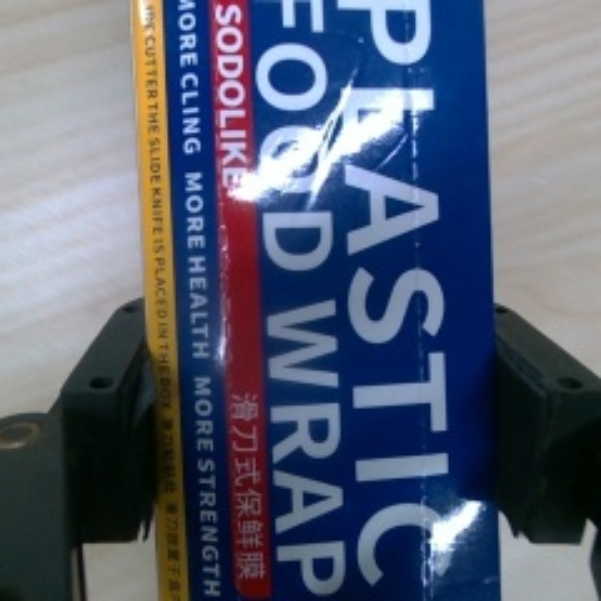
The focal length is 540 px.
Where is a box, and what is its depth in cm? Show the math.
Position in the image: (311, 101)
Edge pixels: (146, 303), (489, 294)
Apparent size = √((489 − 146)² + (303 − 294)²) = 343 px
Actual size ≈ 5.2 cm
Depth = focal length × actual size / apparent size = 540 × 5.2 / 343 = 8.2 cm
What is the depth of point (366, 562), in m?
0.081
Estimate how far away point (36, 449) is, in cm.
6.4
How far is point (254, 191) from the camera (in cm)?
8.0
